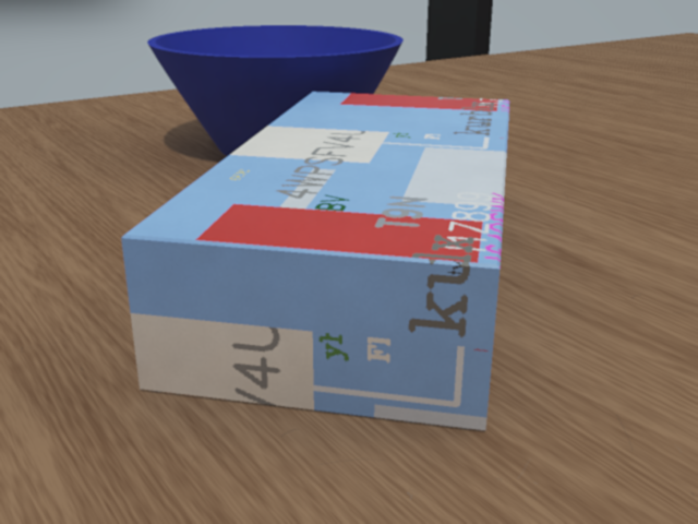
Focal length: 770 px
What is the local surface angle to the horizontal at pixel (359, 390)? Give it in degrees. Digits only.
90
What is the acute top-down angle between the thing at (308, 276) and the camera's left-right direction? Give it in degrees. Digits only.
78
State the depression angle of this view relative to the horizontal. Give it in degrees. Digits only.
23
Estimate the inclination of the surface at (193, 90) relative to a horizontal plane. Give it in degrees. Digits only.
60
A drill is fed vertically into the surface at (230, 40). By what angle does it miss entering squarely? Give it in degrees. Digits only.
63
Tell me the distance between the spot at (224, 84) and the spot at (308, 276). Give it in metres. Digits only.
0.24
